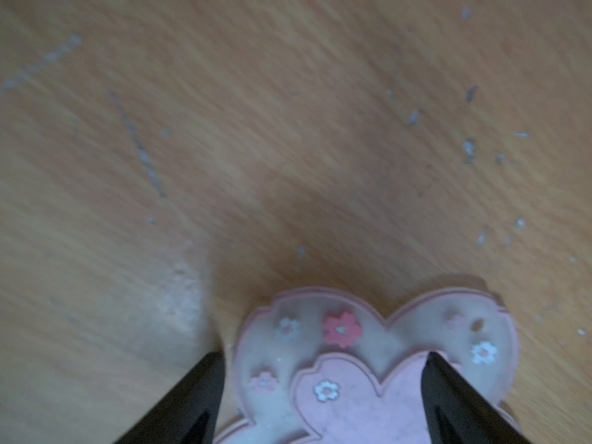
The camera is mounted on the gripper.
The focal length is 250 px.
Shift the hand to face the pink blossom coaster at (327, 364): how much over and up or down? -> Right 0.01 metres and down 0.01 metres.
